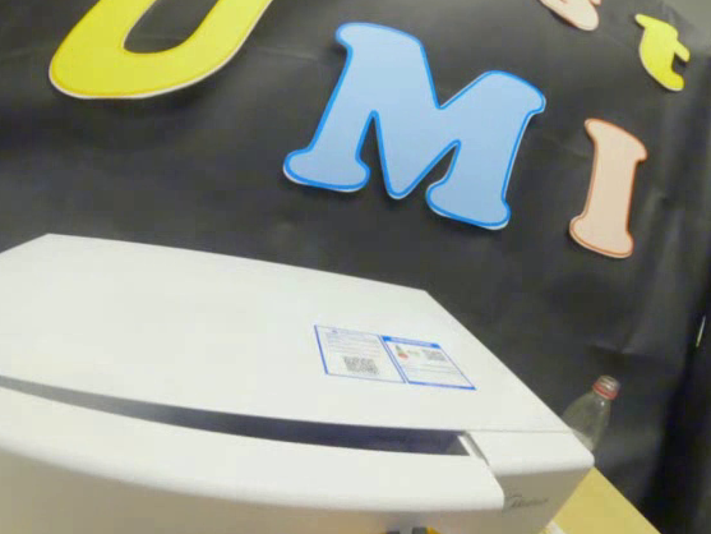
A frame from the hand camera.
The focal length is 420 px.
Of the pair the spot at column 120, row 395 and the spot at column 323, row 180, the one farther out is the spot at column 323, row 180.
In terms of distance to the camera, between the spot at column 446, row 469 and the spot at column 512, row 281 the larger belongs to the spot at column 512, row 281.
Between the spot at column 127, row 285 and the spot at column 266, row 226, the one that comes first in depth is the spot at column 127, row 285.
